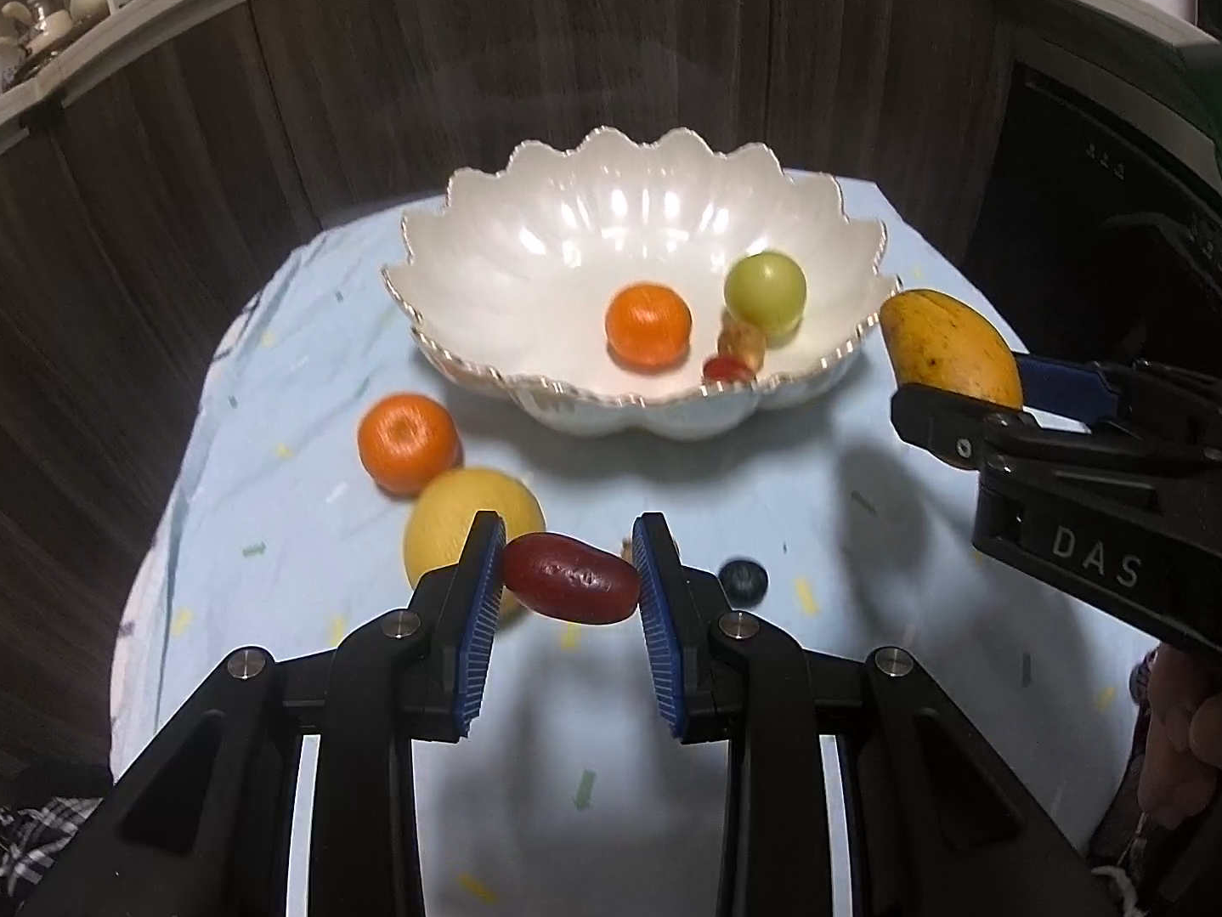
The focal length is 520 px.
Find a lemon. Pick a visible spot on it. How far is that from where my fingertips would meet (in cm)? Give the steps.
Where the fingertips would meet: pixel (567, 532), depth ≈ 13.1 cm
Lemon: pixel (449, 501), depth ≈ 18.0 cm
Ahead = object depth - fingertip depth = 18.0 - 13.1 = 4.9 cm
Right of the fingertips ≈ -4.2 cm
Down from the fingertips ≈ 0.3 cm
Distance = sqrt(ahead^2 + right^2 + down^2) = sqrt(4.9^2 + (-4.2)^2 + 0.3^2) = 6.5 cm
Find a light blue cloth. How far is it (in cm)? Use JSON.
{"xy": [279, 544], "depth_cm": 22.1}
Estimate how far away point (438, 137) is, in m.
0.55
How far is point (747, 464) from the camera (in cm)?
23.8
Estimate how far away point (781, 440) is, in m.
0.24
